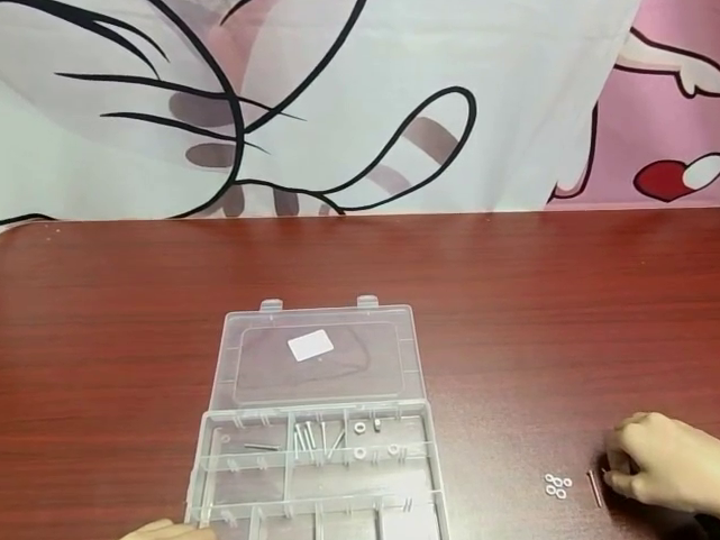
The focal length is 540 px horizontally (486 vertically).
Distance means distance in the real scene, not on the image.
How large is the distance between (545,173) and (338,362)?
364mm

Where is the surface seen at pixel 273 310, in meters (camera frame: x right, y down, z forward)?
(-0.091, 0.048, 0.575)

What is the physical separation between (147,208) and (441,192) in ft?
1.19

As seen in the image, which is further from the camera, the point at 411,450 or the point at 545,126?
the point at 545,126

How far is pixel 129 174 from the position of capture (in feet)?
2.06

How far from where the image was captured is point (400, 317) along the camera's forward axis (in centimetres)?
57.5

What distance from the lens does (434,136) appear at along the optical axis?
601 millimetres

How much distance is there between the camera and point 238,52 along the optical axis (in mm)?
517

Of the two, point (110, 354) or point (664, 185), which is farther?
point (664, 185)

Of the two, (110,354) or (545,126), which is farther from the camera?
(545,126)

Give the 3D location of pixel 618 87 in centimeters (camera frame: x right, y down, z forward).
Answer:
(27.6, -21.6, 55.8)

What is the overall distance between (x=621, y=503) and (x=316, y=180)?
0.48 metres

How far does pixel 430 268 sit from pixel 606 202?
266 millimetres

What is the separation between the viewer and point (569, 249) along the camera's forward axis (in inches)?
26.93

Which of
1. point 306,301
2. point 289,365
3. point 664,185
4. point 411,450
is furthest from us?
point 664,185

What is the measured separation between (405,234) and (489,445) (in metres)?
0.33

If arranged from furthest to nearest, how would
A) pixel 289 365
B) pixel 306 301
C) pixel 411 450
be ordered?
pixel 306 301
pixel 289 365
pixel 411 450

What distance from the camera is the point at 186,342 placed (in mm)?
546

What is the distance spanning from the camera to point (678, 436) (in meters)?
0.38

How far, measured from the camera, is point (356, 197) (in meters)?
0.67

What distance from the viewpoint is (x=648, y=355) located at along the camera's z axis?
1.771 feet

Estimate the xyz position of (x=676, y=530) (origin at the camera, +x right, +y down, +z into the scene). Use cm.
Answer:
(25.2, 23.0, 41.7)

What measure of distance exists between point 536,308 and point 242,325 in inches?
12.65
